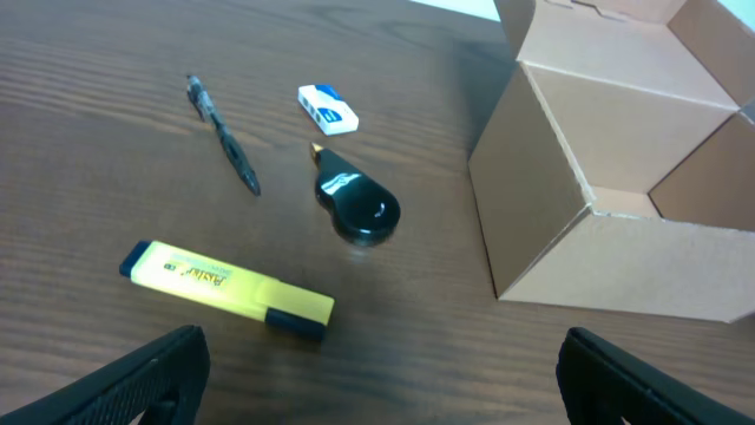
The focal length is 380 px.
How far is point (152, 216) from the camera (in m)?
0.238
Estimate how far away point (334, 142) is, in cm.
31.8
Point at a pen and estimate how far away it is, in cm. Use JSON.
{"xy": [201, 99], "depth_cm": 30.3}
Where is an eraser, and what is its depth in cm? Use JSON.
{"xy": [336, 119], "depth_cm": 31.3}
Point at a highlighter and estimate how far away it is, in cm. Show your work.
Position in the image: (163, 267)
Edge pixels: (128, 256), (328, 319)
Size in pixels = sqrt((328 - 128)^2 + (319 - 256)^2) = 210 px
Real size ≈ 11.5 cm
Distance = focal length * real size / size in pixels = 380 * 11.5 / 210 = 20.8 cm
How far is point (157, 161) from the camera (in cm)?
26.6
